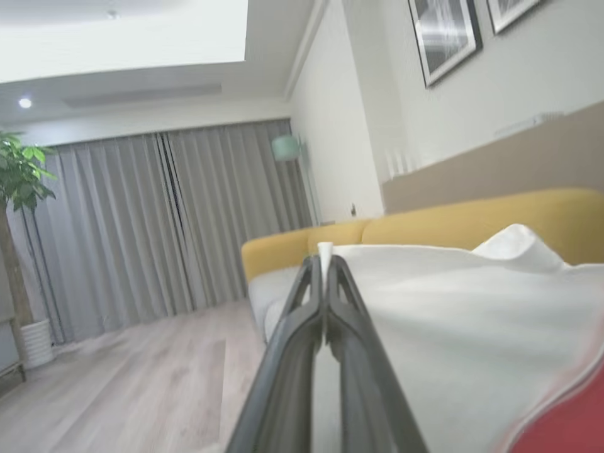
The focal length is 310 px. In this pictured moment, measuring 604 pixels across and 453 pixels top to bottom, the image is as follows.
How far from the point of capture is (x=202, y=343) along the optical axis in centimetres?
228.3

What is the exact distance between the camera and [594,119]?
0.76m

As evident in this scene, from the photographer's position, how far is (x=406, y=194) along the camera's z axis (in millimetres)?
1717

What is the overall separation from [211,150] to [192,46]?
1220 mm

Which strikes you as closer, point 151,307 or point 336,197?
point 336,197

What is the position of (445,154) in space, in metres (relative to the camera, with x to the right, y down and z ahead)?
(0.810, -0.408, 1.690)

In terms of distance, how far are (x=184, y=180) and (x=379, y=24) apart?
8.280 feet

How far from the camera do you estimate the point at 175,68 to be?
292.6 cm

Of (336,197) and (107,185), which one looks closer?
(336,197)

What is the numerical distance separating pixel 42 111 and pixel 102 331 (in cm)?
232.6

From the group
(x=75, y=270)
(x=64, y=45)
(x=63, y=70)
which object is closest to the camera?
(x=64, y=45)

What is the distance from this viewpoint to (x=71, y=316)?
324.3 centimetres

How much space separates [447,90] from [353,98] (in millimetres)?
674

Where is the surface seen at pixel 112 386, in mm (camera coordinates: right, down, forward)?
(-1128, 953, 1820)

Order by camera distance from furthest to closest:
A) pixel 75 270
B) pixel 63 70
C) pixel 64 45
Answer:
1. pixel 75 270
2. pixel 63 70
3. pixel 64 45

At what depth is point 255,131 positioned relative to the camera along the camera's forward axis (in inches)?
147.97

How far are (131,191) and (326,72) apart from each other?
2429 millimetres

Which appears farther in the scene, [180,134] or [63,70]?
[180,134]

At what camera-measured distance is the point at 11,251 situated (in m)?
2.58

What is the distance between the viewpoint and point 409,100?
1.92 meters

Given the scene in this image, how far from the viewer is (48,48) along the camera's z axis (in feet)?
7.50

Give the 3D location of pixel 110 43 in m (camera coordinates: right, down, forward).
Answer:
(-1.427, -1.371, 2.374)

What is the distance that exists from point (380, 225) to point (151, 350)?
6.603 feet
